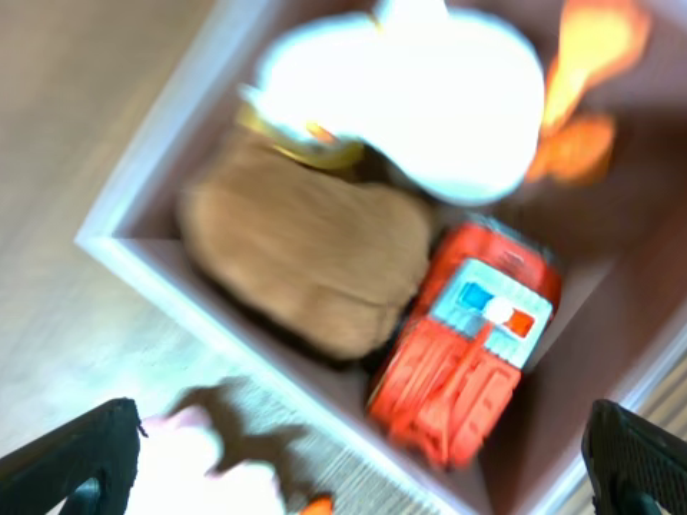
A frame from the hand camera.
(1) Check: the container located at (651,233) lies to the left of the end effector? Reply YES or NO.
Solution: NO
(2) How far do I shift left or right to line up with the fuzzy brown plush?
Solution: 2.2 cm left
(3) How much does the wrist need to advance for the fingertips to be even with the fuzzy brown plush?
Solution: 10.3 cm
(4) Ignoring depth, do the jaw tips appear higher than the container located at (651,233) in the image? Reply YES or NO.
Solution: NO
